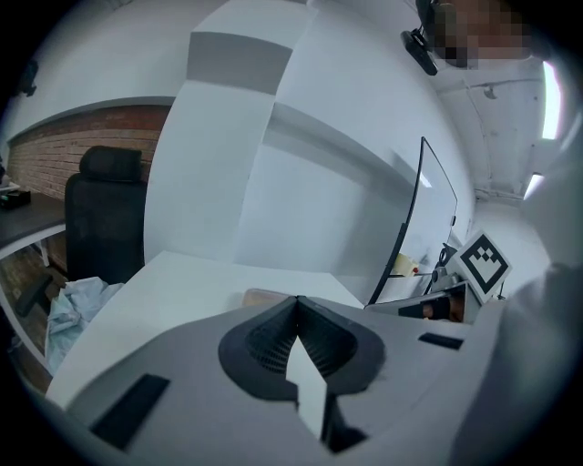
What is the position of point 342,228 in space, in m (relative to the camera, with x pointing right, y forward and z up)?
(0.333, 0.905, 0.017)

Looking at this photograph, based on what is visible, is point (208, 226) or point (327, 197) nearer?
point (208, 226)

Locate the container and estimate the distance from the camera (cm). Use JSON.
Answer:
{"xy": [261, 297], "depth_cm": 33.7}

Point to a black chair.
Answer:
[105,196]

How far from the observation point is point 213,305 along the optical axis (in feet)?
0.998

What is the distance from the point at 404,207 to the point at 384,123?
31.04 inches

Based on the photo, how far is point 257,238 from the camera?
0.749 meters

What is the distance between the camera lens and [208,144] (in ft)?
1.349

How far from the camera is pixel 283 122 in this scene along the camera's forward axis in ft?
2.022

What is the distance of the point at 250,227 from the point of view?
2.373 feet

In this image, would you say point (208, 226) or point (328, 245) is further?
point (328, 245)

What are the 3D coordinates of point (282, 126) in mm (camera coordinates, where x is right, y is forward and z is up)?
(-60, 632, 567)

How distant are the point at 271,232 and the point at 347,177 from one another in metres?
0.590

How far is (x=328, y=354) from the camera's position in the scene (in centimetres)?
6.3

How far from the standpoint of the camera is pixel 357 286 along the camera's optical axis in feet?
3.659

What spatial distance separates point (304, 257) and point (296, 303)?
2.583 ft

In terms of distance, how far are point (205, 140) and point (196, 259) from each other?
457mm

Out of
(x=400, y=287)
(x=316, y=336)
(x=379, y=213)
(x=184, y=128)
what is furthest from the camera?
(x=400, y=287)

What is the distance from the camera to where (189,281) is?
34.6 centimetres
